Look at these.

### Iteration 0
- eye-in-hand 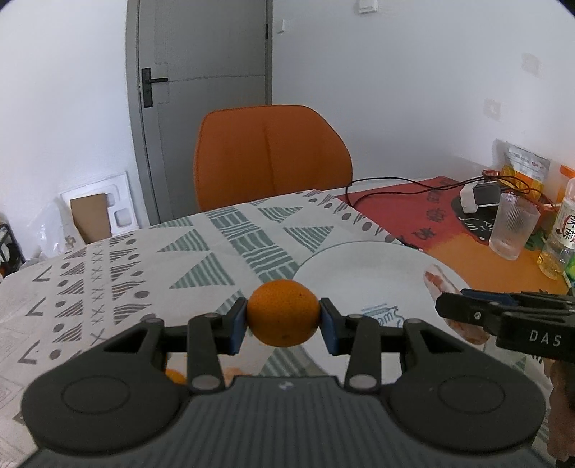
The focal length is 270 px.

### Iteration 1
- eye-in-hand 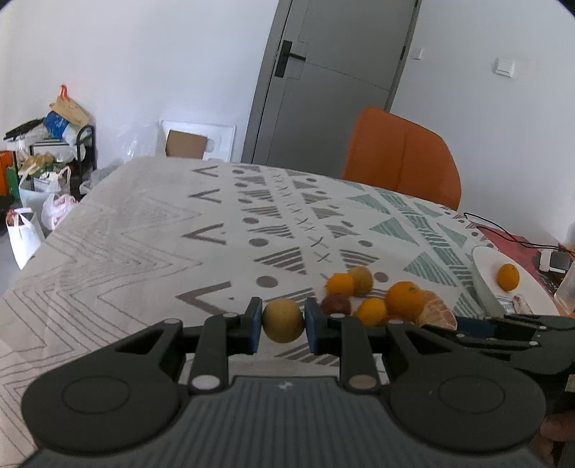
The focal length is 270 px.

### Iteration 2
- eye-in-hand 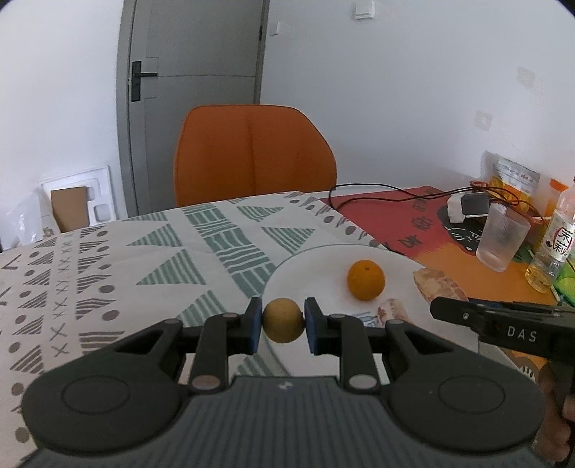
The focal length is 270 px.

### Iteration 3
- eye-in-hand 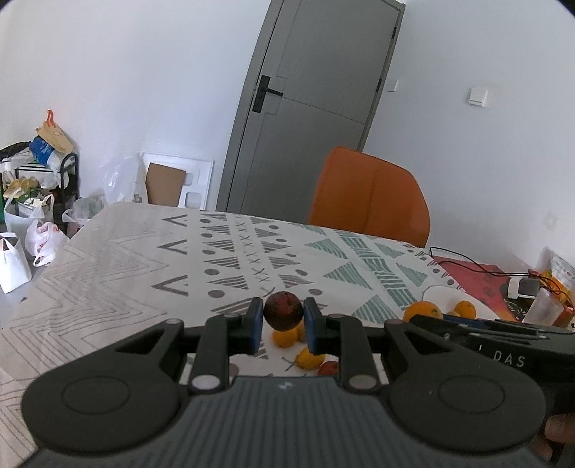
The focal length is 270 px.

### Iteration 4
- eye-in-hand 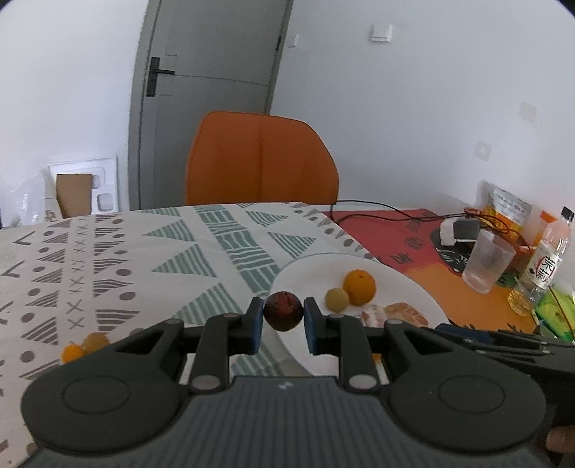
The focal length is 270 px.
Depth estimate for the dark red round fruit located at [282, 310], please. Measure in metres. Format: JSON {"answer_m": 0.134}
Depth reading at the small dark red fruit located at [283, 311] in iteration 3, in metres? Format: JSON {"answer_m": 0.134}
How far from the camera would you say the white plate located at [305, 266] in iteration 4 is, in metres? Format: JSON {"answer_m": 0.309}
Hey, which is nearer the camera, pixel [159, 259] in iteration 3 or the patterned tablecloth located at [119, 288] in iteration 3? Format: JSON {"answer": "patterned tablecloth located at [119, 288] in iteration 3"}
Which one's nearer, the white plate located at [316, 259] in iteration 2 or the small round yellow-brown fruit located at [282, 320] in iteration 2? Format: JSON {"answer": "small round yellow-brown fruit"}
